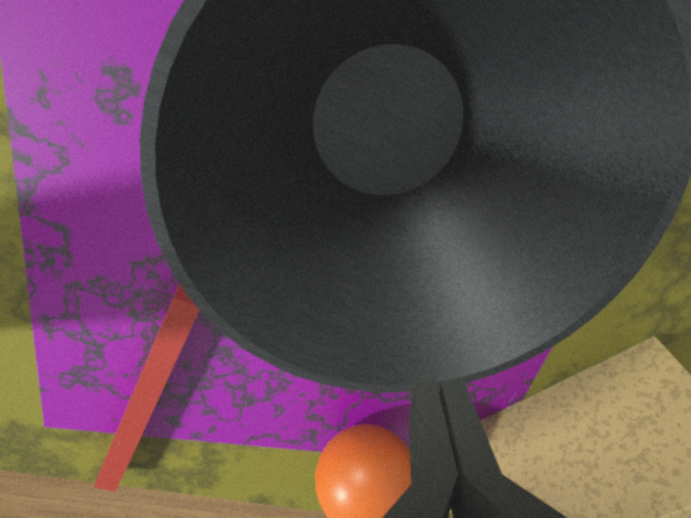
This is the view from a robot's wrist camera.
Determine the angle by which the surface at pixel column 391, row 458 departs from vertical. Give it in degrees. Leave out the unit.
13
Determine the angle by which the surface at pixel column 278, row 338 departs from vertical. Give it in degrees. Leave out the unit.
26
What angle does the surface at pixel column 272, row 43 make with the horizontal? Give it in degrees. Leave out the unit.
58
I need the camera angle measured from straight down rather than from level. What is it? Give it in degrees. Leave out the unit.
32
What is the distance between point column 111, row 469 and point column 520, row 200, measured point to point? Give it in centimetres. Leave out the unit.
25.7
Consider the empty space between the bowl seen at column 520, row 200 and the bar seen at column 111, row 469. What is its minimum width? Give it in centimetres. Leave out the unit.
6.4
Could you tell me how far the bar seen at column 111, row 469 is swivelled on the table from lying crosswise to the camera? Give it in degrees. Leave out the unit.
62
